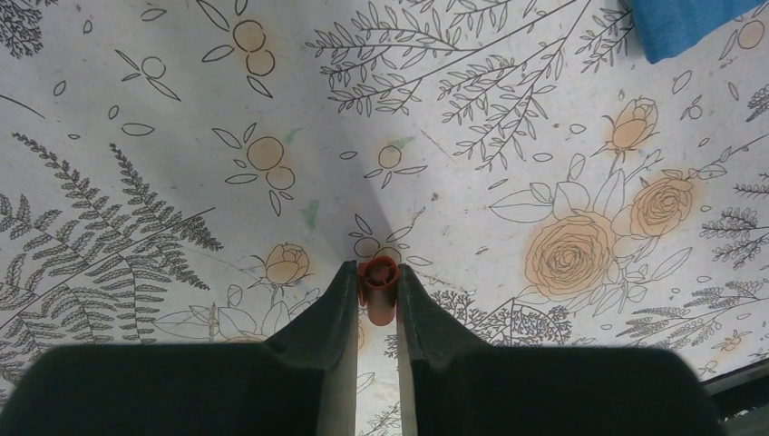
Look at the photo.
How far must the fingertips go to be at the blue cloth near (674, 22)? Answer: 12.5 cm
